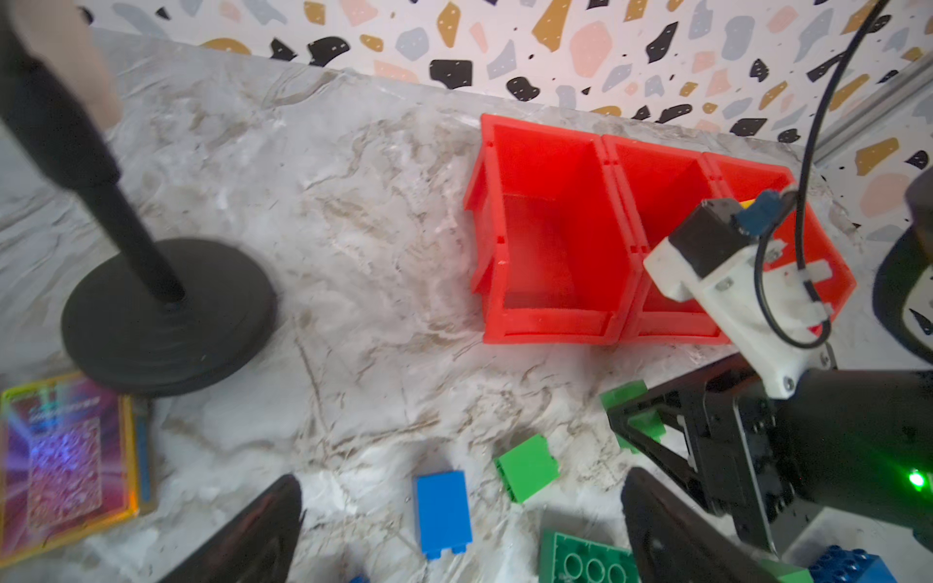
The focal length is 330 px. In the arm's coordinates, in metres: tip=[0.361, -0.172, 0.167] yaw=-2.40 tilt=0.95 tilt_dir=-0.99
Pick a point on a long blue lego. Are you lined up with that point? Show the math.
Long blue lego: at (442, 505)
Spot straight below the gripper: (407, 491)
Error right in the picture ≈ 0.019 m
Error up in the picture ≈ -0.007 m
Picture right, in the arm's axes = (cos(yaw), sin(yaw)) = (cos(-2.40), sin(-2.40)) = (-0.737, -0.675)
Picture up, in the arm's axes = (-sin(yaw), cos(yaw)) = (0.675, -0.737)
Move = error right · picture right + error up · picture up = 0.019 · (-0.737, -0.675) + (-0.007) · (0.675, -0.737) = (-0.019, -0.008) m
New position = tip + move = (0.361, -0.172) + (-0.019, -0.008) = (0.342, -0.180) m
Distance to move = √((-0.019)² + (-0.008)²) = 0.021 m
Lined up (within 0.02 m)? 0.021 ≥ 0.02, so no
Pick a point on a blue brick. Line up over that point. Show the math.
Blue brick: at (840, 559)
Spot straight below the gripper: (407, 491)
Error right in the picture ≈ 0.359 m
Error up in the picture ≈ -0.049 m
Picture right, in the arm's axes = (cos(yaw), sin(yaw)) = (cos(-2.40), sin(-2.40)) = (-0.737, -0.675)
Picture up, in the arm's axes = (-sin(yaw), cos(yaw)) = (0.675, -0.737)
Move = error right · picture right + error up · picture up = 0.359 · (-0.737, -0.675) + (-0.049) · (0.675, -0.737) = (-0.298, -0.206) m
New position = tip + move = (0.361, -0.172) + (-0.298, -0.206) = (0.063, -0.378) m
Distance to move = √((-0.298)² + (-0.206)²) = 0.362 m
Lined up before moving (within 0.02 m)? 0.362 ≥ 0.02, so no
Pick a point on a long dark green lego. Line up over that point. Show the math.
Long dark green lego: at (575, 559)
Spot straight below the gripper: (407, 491)
Error right in the picture ≈ 0.114 m
Error up in the picture ≈ -0.039 m
Picture right, in the arm's axes = (cos(yaw), sin(yaw)) = (cos(-2.40), sin(-2.40)) = (-0.737, -0.675)
Picture up, in the arm's axes = (-sin(yaw), cos(yaw)) = (0.675, -0.737)
Move = error right · picture right + error up · picture up = 0.114 · (-0.737, -0.675) + (-0.039) · (0.675, -0.737) = (-0.110, -0.048) m
New position = tip + move = (0.361, -0.172) + (-0.110, -0.048) = (0.251, -0.220) m
Distance to move = √((-0.110)² + (-0.048)²) = 0.120 m
Lined up before moving (within 0.02 m)? 0.120 ≥ 0.02, so no
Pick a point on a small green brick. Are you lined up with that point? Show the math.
Small green brick: at (526, 466)
Spot straight below the gripper: (407, 491)
Error right in the picture ≈ 0.084 m
Error up in the picture ≈ 0.015 m
Picture right, in the arm's axes = (cos(yaw), sin(yaw)) = (cos(-2.40), sin(-2.40)) = (-0.737, -0.675)
Picture up, in the arm's axes = (-sin(yaw), cos(yaw)) = (0.675, -0.737)
Move = error right · picture right + error up · picture up = 0.084 · (-0.737, -0.675) + 0.015 · (0.675, -0.737) = (-0.052, -0.068) m
New position = tip + move = (0.361, -0.172) + (-0.052, -0.068) = (0.309, -0.240) m
Distance to move = √((-0.052)² + (-0.068)²) = 0.086 m
Lined up (within 0.02 m)? 0.086 ≥ 0.02, so no
